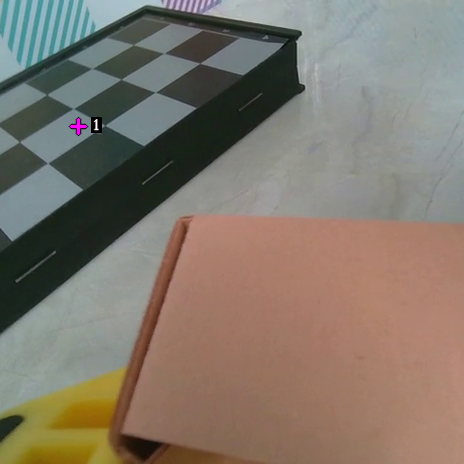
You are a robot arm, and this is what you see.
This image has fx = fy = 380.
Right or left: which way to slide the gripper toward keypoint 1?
Left
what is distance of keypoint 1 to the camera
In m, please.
0.230 m
